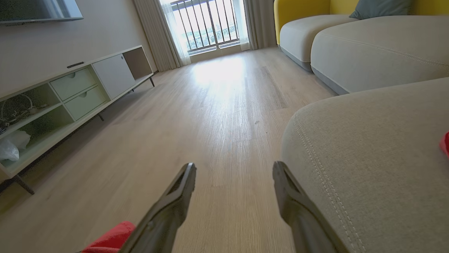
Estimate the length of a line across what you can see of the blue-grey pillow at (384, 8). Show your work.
Actual span ≈ 35.6 cm
Edge pixels: (355, 8), (410, 8)
Span in pixels = 410 − 355 = 55 px
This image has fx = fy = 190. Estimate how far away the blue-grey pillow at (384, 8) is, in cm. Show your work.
Depth = focal length × actual span / span in pixels = 190 × 35.6 / 55 = 123.0 cm
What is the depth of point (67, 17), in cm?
160.9
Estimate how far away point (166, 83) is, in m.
2.50
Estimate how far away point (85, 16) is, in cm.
191.0
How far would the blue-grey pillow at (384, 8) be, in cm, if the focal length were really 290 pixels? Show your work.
Depth = focal length × actual span / span in pixels = 290 × 35.6 / 55 = 187.7 cm
